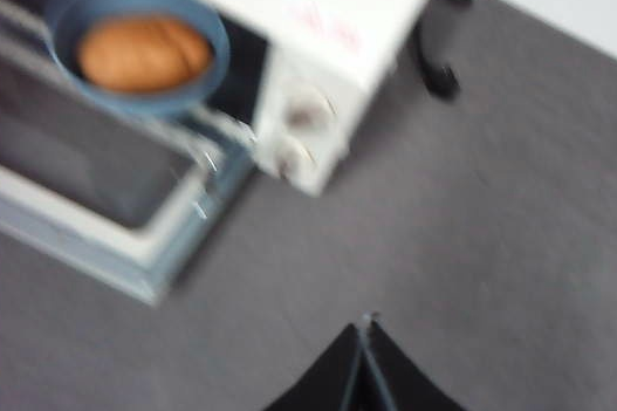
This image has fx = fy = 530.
From the image, the width of the potato is estimated at 0.054 metres.
The estimated distance from the oven near (322, 24) to the potato near (143, 54) is 0.129 metres.
The distance from the camera to the oven is 0.344 metres.
The distance between the lens and the potato is 0.368 metres.
